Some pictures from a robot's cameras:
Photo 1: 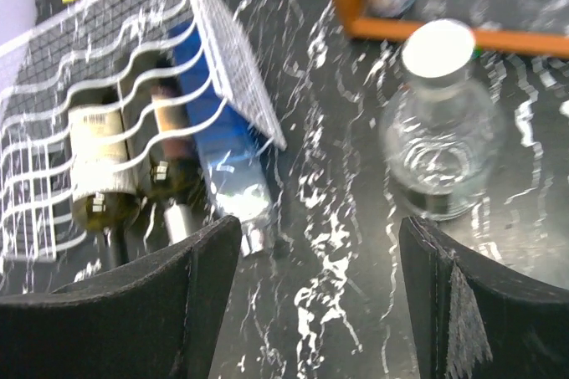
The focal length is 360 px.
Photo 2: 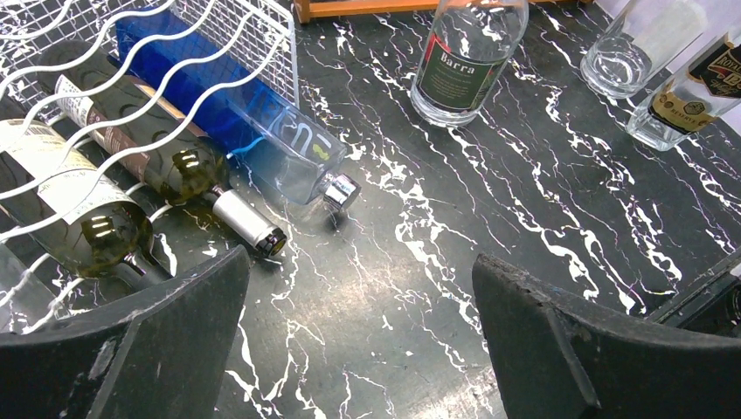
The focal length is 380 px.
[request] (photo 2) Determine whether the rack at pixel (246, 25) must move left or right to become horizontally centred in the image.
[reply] Right.
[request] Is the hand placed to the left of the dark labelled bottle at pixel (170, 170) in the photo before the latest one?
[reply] No.
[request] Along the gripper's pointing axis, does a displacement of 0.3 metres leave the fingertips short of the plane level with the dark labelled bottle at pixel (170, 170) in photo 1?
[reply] No.
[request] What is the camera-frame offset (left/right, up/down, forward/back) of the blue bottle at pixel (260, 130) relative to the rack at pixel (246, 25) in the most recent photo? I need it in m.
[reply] Right 0.016 metres, down 0.101 metres, back 0.004 metres.
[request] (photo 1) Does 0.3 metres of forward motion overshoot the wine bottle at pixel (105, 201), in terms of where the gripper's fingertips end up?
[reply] Yes.
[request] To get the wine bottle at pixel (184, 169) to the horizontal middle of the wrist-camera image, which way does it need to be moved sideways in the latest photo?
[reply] Right.
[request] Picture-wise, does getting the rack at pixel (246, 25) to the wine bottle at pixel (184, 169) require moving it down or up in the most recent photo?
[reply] Down.
